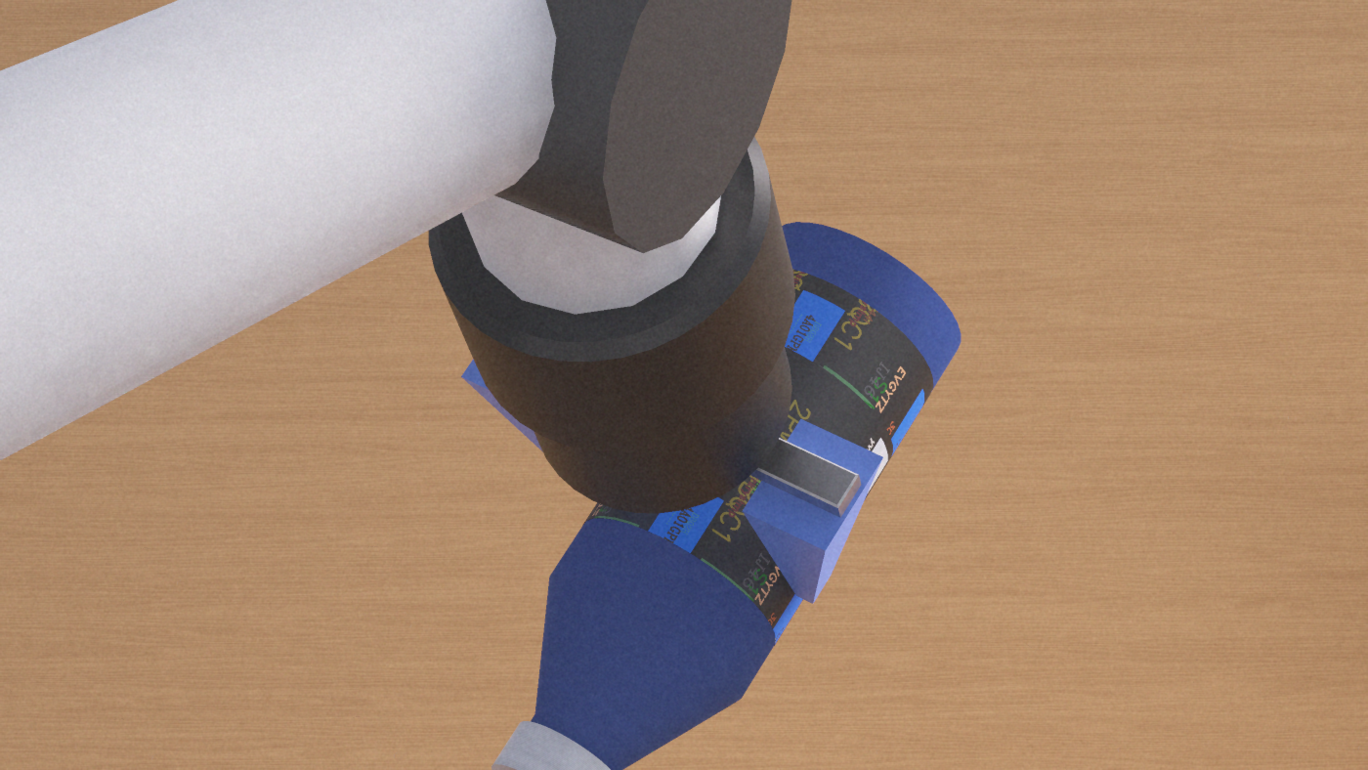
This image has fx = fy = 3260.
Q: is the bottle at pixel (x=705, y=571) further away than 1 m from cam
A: No.
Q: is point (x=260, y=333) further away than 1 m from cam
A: Yes.
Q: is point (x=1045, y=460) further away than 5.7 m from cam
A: No.
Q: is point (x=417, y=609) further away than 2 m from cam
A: Yes.
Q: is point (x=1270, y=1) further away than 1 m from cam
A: Yes.
